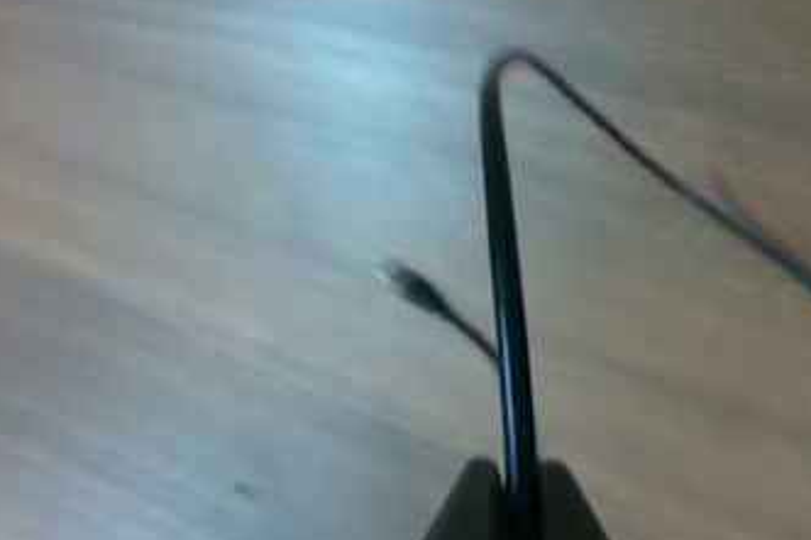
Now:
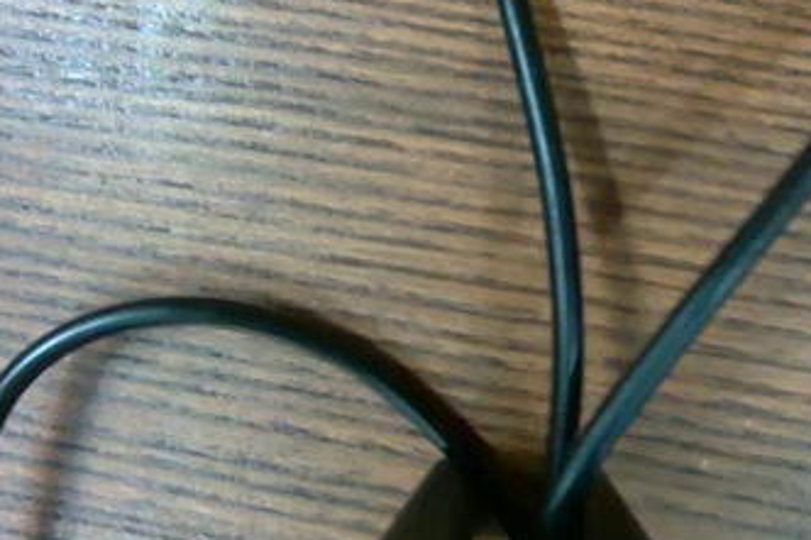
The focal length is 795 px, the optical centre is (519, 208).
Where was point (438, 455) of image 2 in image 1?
on the gripper
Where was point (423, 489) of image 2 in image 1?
on the gripper
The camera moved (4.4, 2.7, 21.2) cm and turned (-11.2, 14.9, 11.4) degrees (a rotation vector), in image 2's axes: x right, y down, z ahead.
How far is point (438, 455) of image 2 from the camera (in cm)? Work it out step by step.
In image 1: it moves with the camera, so can't triangulate
Depth by eye ≈ 9.8 cm
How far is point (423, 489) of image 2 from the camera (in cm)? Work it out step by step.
In image 1: it moves with the camera, so can't triangulate
Depth by eye ≈ 8.2 cm
